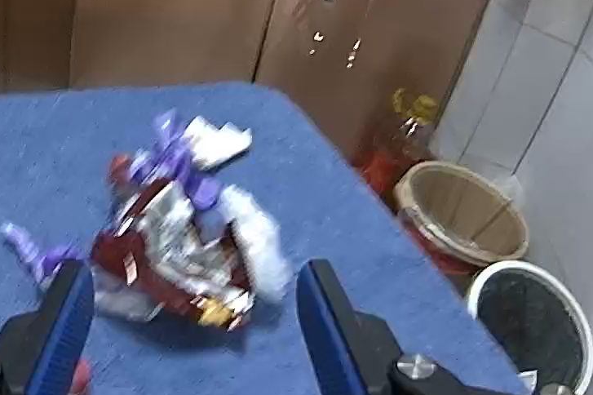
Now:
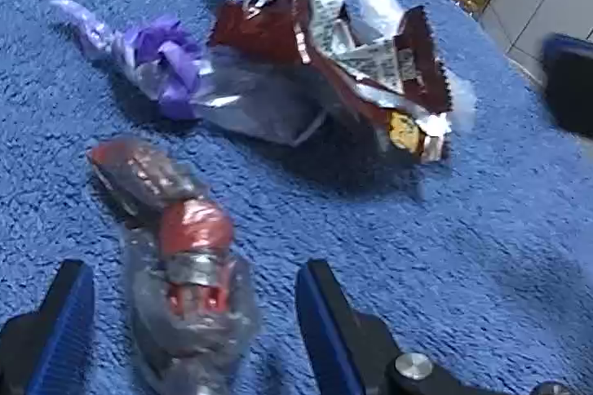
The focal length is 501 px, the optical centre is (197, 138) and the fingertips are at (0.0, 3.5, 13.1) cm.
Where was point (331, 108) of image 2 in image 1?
[162, 301]
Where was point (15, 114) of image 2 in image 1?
out of view
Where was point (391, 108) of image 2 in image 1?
[206, 295]
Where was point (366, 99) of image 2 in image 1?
[189, 292]
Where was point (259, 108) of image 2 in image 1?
[121, 299]
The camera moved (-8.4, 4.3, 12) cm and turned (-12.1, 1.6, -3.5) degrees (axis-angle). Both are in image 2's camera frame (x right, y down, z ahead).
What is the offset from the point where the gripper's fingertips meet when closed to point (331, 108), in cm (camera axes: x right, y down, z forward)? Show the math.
Match in image 1: (162, 301)
Lens distortion: small
Without the rotation = (162, 301) rotated by (12.1, -1.6, 3.5) degrees = (143, 188)
Disparity in x = 143 − 331 = -188 px
Pixels from centre = 143 − 197 = -54 px
Depth = (focal length × move right − pixels from centre × move ahead) / disparity = (501 × (-8.4) − (-54) × 12) / (-188) = (-4208.4 − (-648)) / (-188) = -3560.4 / (-188) = 18.9 cm
Right of the camera ≈ 5.2 cm
Down from the camera ≈ -1.2 cm
Offset = (right, down, depth) − fingertips = (5.2, -1.2, 18.9) − (0.0, 3.5, 13.1) = (5.2, -4.7, 5.8) cm
Between the fingers? no
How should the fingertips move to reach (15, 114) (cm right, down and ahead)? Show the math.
Match in image 1: out of view, so can't triangulate
Depth by eye ≈ 17.8 cm
Right of the camera ≈ -6.8 cm
Down from the camera ≈ -0.9 cm
Offset = (right, down, depth) − fingertips = (-6.8, -0.9, 17.8) − (0.0, 3.5, 13.1) = (-6.8, -4.4, 4.7) cm
Between the fingers? no
